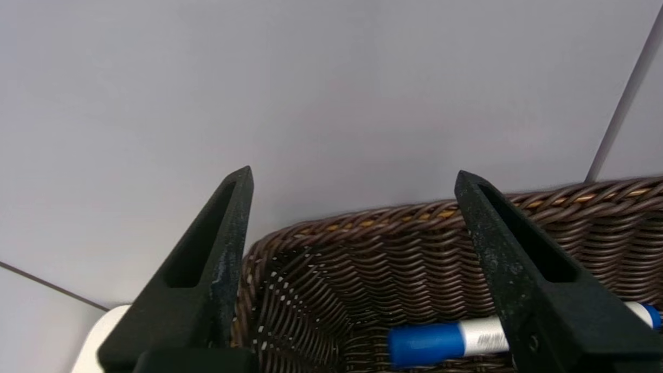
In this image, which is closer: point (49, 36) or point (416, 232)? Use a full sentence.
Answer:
Of point (49, 36) and point (416, 232), the camera is closer to point (49, 36).
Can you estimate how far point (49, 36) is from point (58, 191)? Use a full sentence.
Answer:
distance from point (58, 191) to point (49, 36) is roughly 10.5 centimeters
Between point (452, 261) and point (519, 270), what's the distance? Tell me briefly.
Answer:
Straight-line distance, point (452, 261) to point (519, 270): 11.6 centimeters.
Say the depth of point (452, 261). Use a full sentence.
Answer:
Along the camera's viewing axis, point (452, 261) is 19.5 centimeters out.
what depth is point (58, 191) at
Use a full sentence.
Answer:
From the viewpoint of this photo, point (58, 191) is 19.1 centimeters away.
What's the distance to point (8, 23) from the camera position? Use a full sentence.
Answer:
Point (8, 23) has a depth from the camera of 11.6 centimeters.
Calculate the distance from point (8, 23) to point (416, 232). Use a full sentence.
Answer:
A string stretched from point (8, 23) to point (416, 232) would measure 18.3 centimeters.
